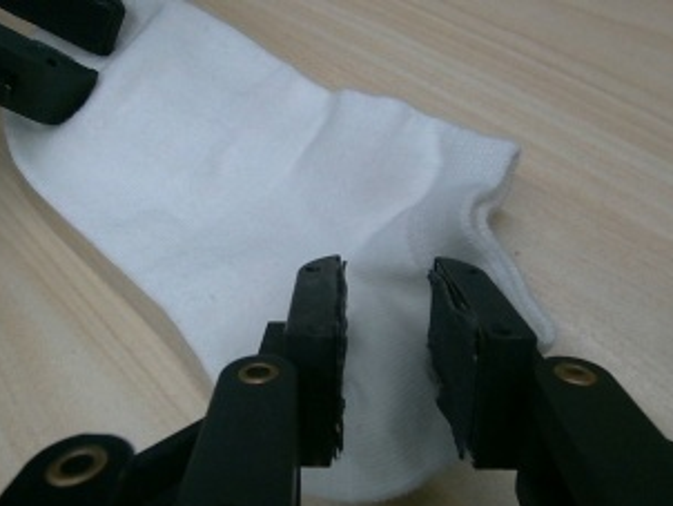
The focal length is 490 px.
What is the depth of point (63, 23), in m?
0.160
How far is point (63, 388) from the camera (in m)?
0.124
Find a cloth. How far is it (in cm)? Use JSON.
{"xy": [226, 172], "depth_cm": 13.4}
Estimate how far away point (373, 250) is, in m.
0.105
